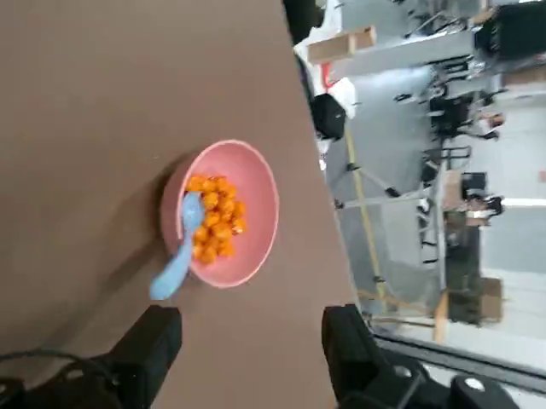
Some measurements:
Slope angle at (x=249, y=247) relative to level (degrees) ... 69
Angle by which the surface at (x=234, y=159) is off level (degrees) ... 70
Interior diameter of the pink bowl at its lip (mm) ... 125
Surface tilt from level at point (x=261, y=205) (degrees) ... 70
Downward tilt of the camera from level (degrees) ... 34
